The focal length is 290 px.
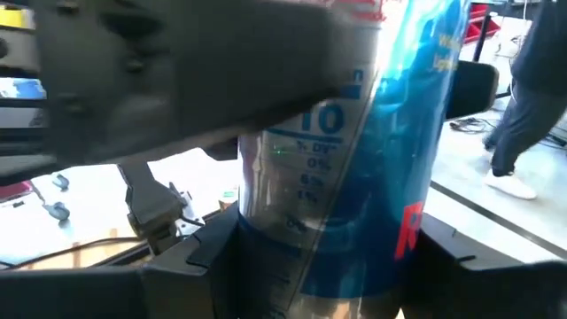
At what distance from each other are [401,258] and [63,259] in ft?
2.417

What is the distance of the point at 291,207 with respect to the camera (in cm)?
6.5

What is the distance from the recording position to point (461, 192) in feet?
6.410

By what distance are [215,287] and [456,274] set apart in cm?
5.3

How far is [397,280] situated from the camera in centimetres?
7.4

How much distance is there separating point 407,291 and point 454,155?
262.0cm

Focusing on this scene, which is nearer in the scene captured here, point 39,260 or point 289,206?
point 289,206

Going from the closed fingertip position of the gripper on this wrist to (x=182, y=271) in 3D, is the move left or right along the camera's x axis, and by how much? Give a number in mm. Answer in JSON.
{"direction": "left", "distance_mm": 31}

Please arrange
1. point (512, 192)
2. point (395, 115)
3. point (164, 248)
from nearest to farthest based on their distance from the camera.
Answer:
point (395, 115), point (164, 248), point (512, 192)

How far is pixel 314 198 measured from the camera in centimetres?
6.3

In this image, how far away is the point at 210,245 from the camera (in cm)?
6.8

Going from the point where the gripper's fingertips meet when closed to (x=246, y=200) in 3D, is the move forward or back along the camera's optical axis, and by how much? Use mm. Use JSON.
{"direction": "back", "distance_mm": 36}

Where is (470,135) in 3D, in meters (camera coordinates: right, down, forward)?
(1.651, -0.227, 2.590)

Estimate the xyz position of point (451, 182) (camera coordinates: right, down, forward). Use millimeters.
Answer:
(1166, 165, 2053)

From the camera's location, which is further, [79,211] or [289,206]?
[79,211]

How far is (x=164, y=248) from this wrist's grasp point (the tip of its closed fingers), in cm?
51.3

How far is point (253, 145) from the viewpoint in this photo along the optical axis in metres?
0.068

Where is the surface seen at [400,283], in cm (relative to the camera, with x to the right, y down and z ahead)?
(2.9, 3.3, 7.6)

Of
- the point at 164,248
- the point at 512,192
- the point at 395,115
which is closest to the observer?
the point at 395,115

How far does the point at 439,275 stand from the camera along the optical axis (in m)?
0.066

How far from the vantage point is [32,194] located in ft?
6.810

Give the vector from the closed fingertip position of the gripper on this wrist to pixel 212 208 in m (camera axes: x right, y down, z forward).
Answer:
(-0.194, 0.097, 0.576)

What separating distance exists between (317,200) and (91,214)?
7.362 ft

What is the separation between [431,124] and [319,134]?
0.025m

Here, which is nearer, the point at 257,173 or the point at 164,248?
the point at 257,173

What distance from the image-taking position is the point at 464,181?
2060mm

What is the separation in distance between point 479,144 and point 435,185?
772 millimetres
